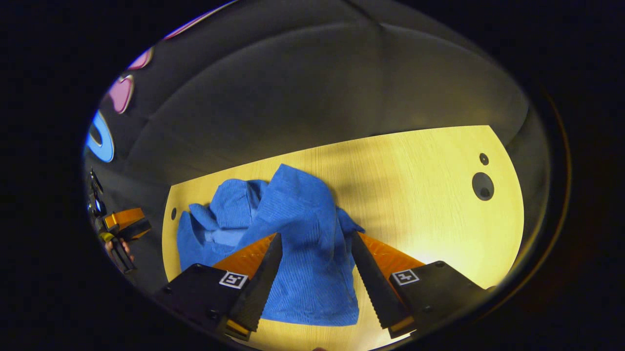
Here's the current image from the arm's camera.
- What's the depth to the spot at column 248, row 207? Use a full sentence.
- Relative to the camera, the spot at column 248, row 207 sits at a depth of 10.3 inches.
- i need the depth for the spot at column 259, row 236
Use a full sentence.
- The camera sees the spot at column 259, row 236 at a depth of 8.6 inches.
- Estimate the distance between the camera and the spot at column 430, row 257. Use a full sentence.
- In camera coordinates, the spot at column 430, row 257 has a depth of 5.7 inches.
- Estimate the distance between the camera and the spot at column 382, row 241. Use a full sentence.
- Looking through the camera, the spot at column 382, row 241 is about 7.2 inches away.
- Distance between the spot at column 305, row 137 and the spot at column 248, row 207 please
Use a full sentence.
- The direct distance between the spot at column 305, row 137 and the spot at column 248, row 207 works out to 6.8 inches.
